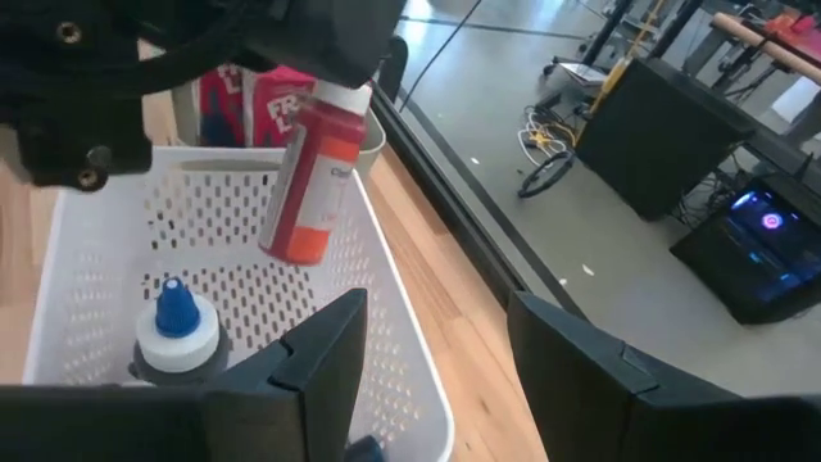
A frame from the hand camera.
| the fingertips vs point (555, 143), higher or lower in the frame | lower |
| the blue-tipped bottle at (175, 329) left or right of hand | left |
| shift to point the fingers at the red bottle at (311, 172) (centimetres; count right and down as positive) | -5.7, -1.3 |
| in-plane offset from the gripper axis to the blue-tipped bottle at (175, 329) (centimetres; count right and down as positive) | -9.5, 3.0 |
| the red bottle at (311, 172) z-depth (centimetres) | 20.0 |
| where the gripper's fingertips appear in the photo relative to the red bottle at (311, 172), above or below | below |
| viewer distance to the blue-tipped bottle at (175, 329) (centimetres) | 15.1 |
